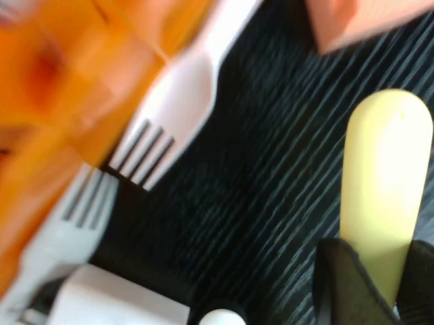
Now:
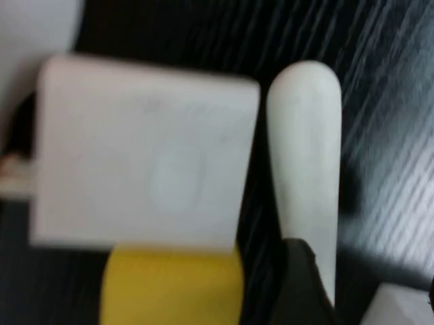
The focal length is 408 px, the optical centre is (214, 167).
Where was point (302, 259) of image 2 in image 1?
on the gripper
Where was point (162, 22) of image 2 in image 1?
[139, 255]
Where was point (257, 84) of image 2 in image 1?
[187, 309]
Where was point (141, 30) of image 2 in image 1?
[125, 256]
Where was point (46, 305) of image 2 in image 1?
out of view
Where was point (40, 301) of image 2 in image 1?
out of view
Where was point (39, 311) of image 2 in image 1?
out of view
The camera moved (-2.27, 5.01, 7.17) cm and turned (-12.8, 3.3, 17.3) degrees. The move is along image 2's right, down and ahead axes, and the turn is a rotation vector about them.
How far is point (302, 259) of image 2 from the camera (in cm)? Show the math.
Match in image 1: it moves with the camera, so can't triangulate
Depth by eye ≈ 9.6 cm
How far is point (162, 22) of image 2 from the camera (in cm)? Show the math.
Match in image 1: (139, 255)
Lens distortion: small
Corrected for the turn = (139, 255) rotated by (12.8, -3.3, -17.3) degrees = (133, 186)
Parallax in y = 186 - 22 = 164 px
Pixels from centre = 186 - 167 = 19 px
Depth = (focal length * move down - pixels from centre * move ahead) / parallax = (408 * 5.01 - 19 * 7.17) / 164 = (2044.08 - 136.23) / 164 = 1907.85 / 164 = 11.6 cm
